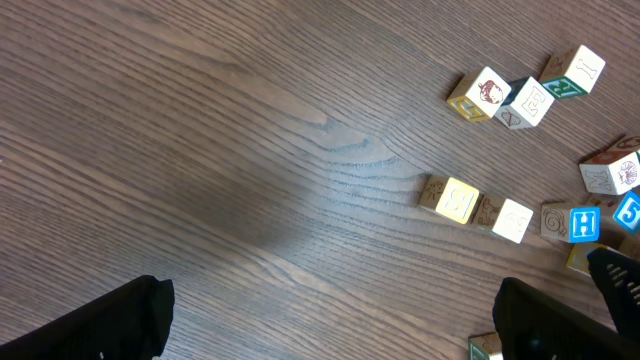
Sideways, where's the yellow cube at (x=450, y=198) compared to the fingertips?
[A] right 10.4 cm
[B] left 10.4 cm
[A]
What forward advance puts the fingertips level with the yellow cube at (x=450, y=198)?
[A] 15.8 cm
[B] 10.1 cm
[A]
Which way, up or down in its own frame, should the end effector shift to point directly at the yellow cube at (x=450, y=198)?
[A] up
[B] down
[B]
